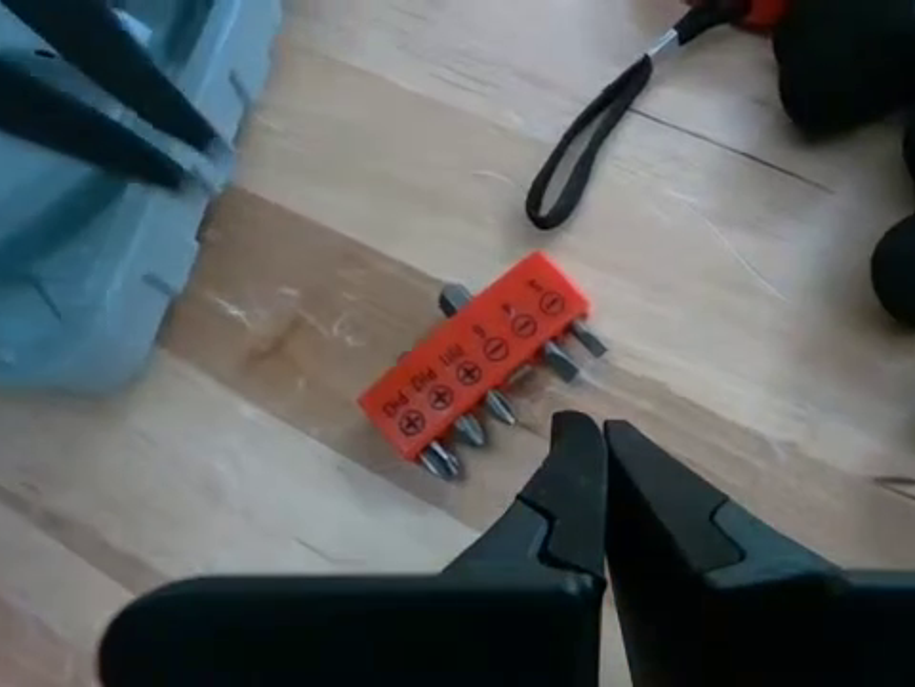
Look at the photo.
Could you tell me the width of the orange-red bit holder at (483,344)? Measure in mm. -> 19 mm
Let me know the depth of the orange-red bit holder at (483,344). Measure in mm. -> 132 mm
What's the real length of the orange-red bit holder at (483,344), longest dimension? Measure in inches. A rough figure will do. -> 2 in
